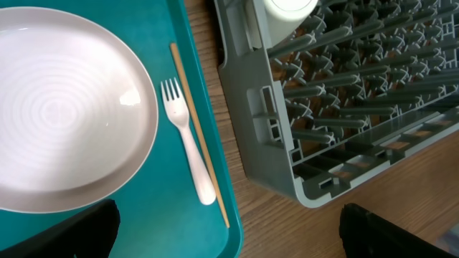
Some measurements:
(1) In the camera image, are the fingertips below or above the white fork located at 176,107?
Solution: Below.
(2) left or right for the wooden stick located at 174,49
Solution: Left.
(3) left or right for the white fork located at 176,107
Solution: Left.
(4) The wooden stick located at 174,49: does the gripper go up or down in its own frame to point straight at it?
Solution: Up.
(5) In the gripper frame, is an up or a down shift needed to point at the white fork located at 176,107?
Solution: Down.
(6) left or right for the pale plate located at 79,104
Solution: Left.
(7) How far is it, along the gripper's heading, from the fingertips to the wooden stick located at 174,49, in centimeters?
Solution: 20.3 cm.
